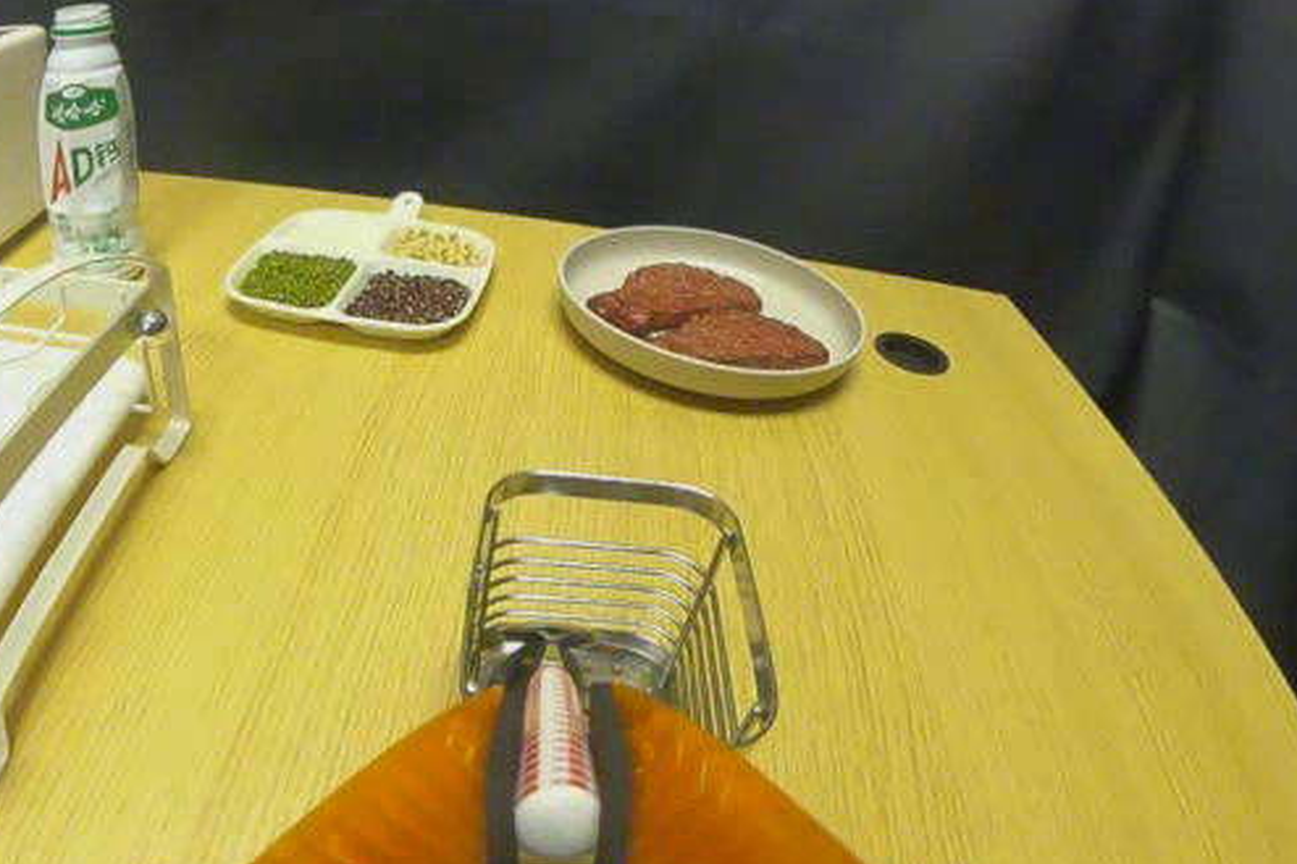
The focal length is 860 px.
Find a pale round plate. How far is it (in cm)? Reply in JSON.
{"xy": [799, 295], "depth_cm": 59.5}
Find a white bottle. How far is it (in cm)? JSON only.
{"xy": [87, 129], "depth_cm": 43.7}
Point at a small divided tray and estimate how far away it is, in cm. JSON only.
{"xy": [355, 235], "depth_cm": 59.8}
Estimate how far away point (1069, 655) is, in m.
0.315
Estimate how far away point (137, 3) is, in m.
0.712
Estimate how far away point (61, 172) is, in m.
0.443
